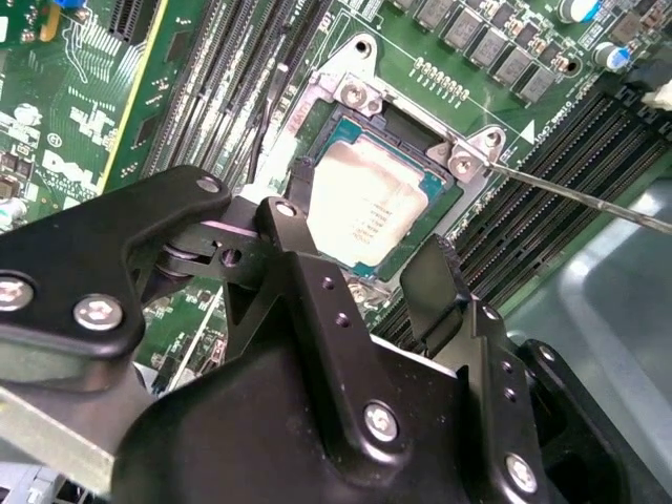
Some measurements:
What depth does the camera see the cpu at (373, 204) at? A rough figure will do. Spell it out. One hundred fifty-six millimetres
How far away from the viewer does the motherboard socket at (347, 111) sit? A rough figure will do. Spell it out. One hundred forty-four millimetres
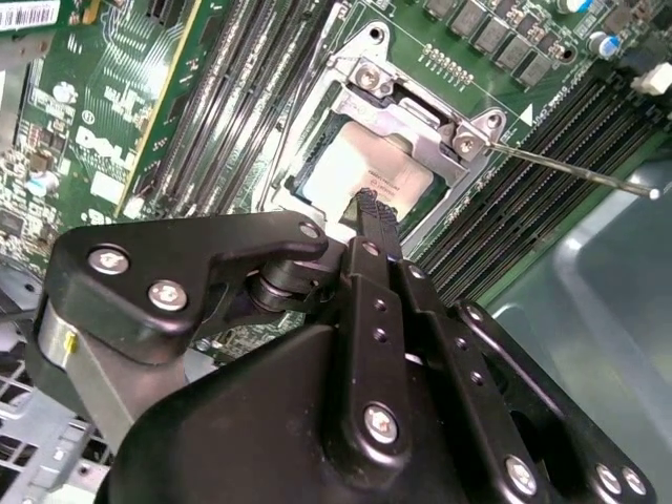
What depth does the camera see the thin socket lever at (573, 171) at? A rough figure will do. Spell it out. One hundred twenty-two millimetres
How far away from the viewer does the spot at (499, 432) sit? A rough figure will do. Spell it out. Seventy-one millimetres
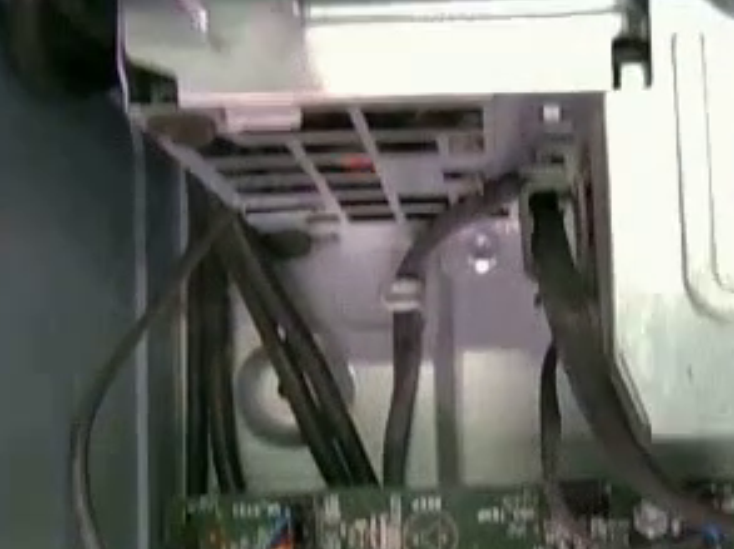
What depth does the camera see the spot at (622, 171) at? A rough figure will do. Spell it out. One hundred forty-nine millimetres
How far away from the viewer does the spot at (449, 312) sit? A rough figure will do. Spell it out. Two hundred forty-four millimetres
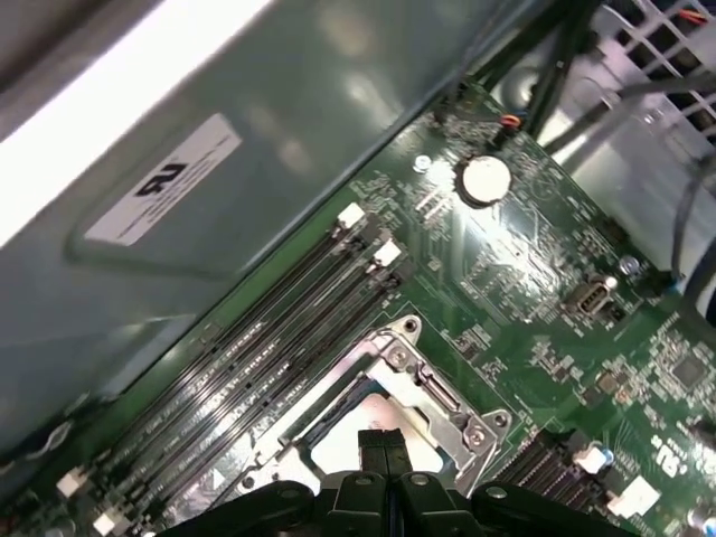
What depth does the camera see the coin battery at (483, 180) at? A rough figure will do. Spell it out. One hundred eighty-seven millimetres
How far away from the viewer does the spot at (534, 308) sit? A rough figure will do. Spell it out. One hundred ninety-one millimetres
